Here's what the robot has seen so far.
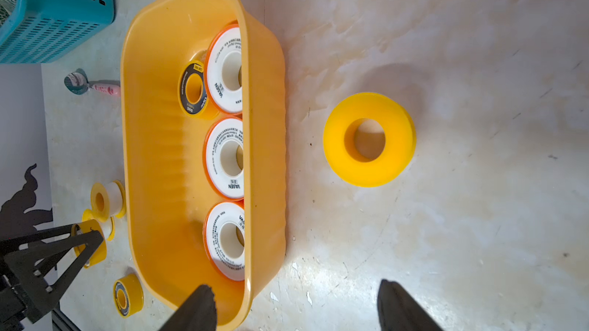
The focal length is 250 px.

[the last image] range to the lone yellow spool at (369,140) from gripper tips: 12.2cm.
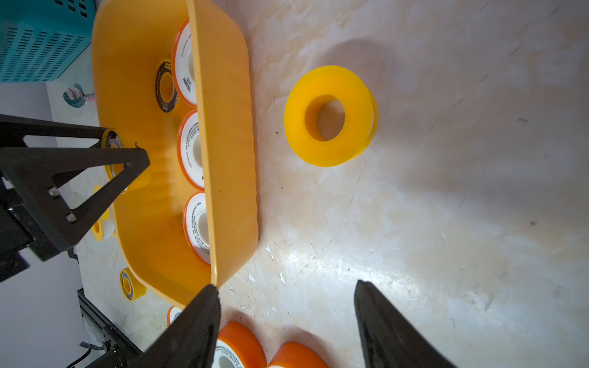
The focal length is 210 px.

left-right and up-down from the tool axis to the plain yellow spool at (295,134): 0.3cm to the right / 5.0cm up.
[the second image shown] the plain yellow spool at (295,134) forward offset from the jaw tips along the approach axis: 7.8cm.
